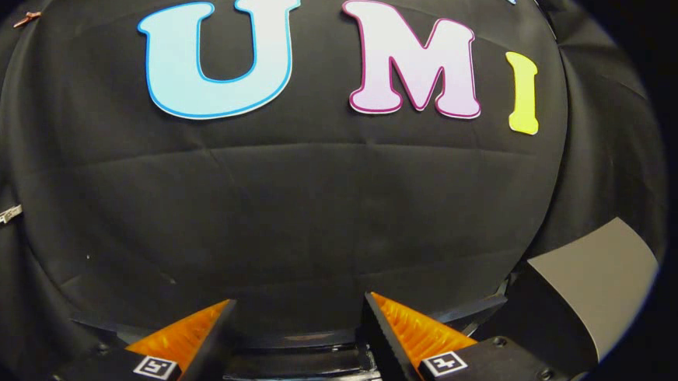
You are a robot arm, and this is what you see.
whats closer to the camera the spot at (281,35) or the spot at (451,235)
(A) the spot at (451,235)
(B) the spot at (281,35)
-> B
Between the spot at (197,62) and the spot at (147,177), how far is it?
(A) 34.3 inches
(B) 16.1 inches
(C) 11.0 inches
(D) 23.5 inches
-> C
depth from camera for the spot at (254,62)
(A) 15.7 inches
(B) 29.8 inches
(C) 56.8 inches
-> A
dist the spot at (403,23) to the spot at (254,62)?
(A) 13.6 inches
(B) 23.0 inches
(C) 39.0 inches
(D) 8.0 inches
-> A
As seen in the photo, which lies farther from the camera: the spot at (197,62) or the spot at (403,23)?
(A) the spot at (403,23)
(B) the spot at (197,62)
-> A
